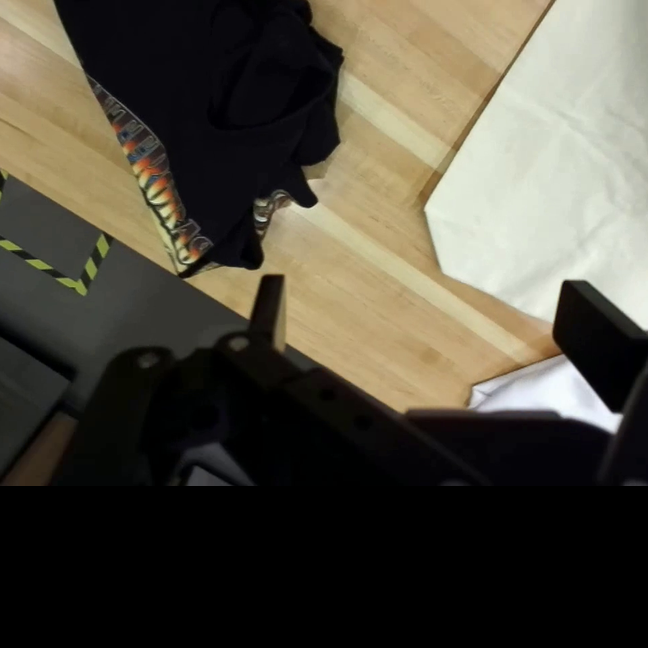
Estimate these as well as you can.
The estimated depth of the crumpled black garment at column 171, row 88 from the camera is sixteen inches.
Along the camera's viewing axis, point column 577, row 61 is seventeen inches out.
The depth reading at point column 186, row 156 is seventeen inches.
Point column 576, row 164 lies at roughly eighteen inches from the camera.
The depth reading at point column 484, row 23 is sixteen inches.
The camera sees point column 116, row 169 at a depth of twenty-two inches.
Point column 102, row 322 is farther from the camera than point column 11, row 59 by sixty inches.
